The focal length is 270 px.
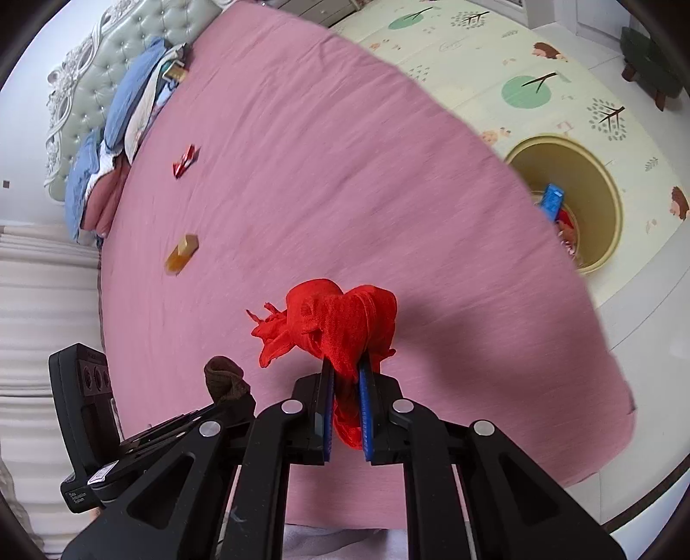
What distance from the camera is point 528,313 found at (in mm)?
174

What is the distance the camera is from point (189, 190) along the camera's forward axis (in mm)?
481

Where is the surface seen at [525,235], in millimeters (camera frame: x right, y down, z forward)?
(153, -45, 180)

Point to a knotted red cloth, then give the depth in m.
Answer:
[340,321], 0.105 m

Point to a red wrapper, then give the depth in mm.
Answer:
(186, 160), 474 mm

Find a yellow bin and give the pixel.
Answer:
[604,232]

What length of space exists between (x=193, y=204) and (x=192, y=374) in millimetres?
339

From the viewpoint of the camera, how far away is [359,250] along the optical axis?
0.26 meters

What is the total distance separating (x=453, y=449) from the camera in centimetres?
6.0

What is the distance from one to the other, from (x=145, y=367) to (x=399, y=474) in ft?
2.54

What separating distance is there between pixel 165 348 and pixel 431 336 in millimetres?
581

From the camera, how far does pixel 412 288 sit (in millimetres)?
229

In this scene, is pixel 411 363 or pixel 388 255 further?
pixel 388 255

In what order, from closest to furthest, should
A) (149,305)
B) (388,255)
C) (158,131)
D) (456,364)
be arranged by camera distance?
1. (456,364)
2. (388,255)
3. (149,305)
4. (158,131)

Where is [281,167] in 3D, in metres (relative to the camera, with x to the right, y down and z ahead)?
(-0.084, -0.167, 0.328)

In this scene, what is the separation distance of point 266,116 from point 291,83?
76mm

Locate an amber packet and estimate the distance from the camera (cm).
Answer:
(181, 253), 43.0 cm

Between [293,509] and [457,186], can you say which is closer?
[457,186]

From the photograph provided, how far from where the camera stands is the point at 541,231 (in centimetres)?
17.5

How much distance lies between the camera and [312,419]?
0.243ft

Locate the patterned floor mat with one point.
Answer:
(495, 51)

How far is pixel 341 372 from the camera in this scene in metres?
0.10
